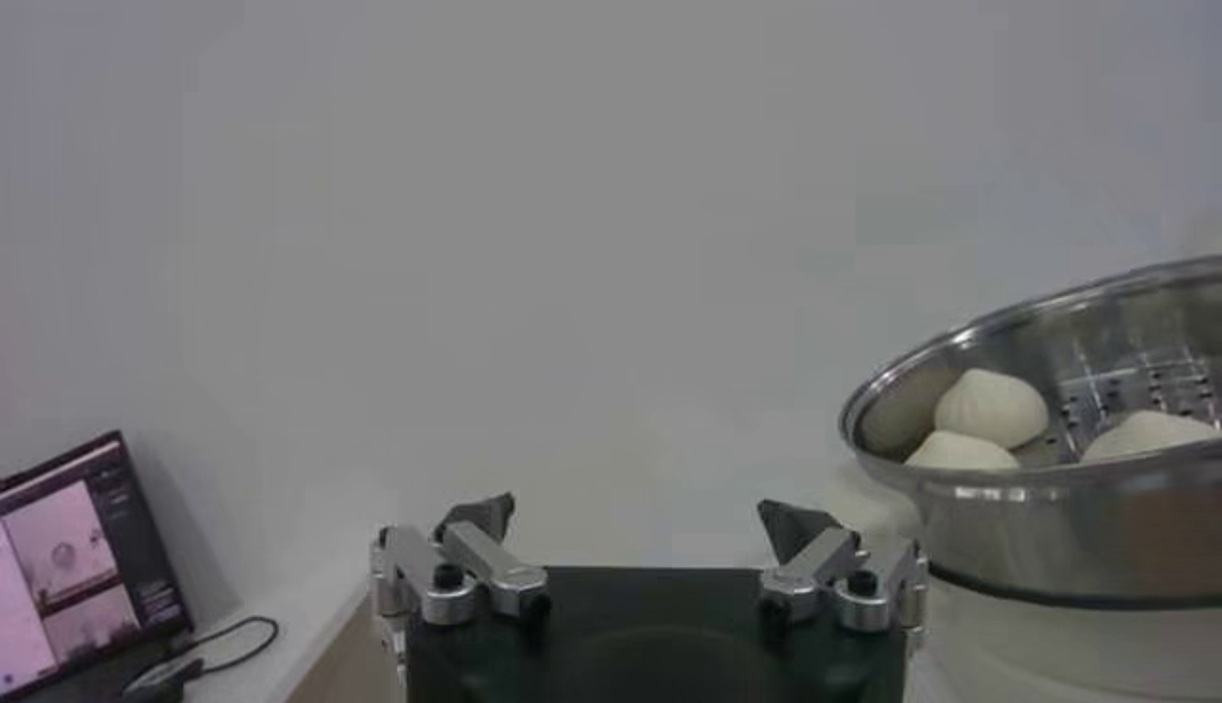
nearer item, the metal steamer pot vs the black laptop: The metal steamer pot
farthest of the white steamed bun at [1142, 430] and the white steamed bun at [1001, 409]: The white steamed bun at [1001, 409]
